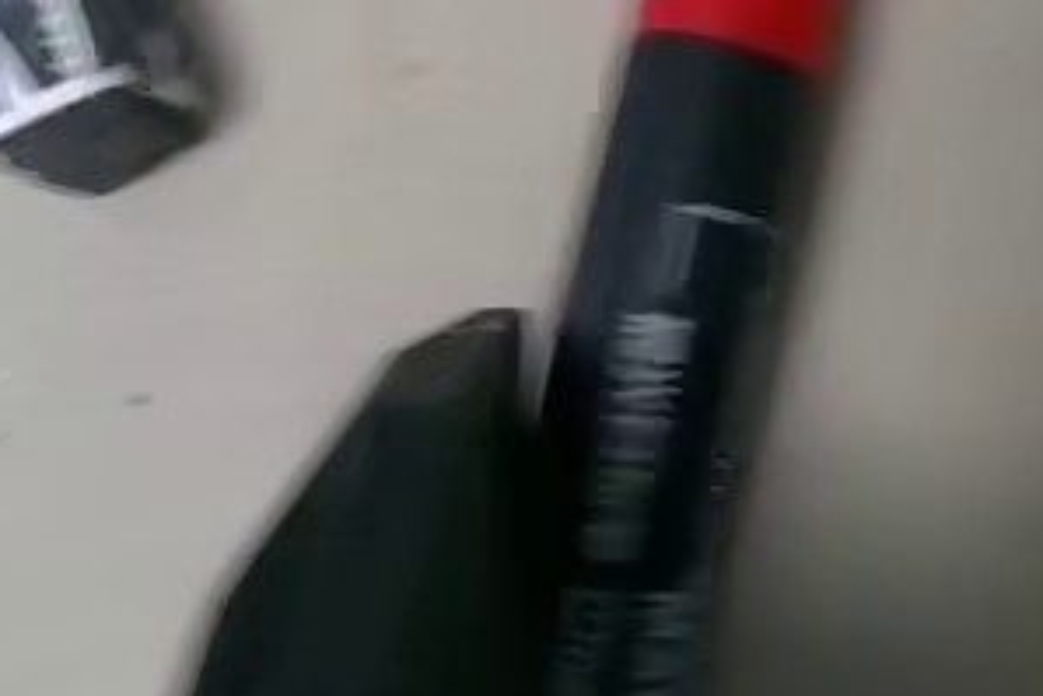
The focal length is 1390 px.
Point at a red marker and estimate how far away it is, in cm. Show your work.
Location: (659, 348)
Edges: (578, 266), (767, 304)
Span in pixels = sqrt((767 - 578)^2 + (304 - 266)^2) = 193 px
Physical span: about 1.7 cm
Distance from the camera = focal length * physical span / span in pixels = 1390 * 1.7 / 193 = 12.2 cm
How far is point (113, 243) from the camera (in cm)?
14.1
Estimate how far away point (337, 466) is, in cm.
9.4
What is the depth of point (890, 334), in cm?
12.4
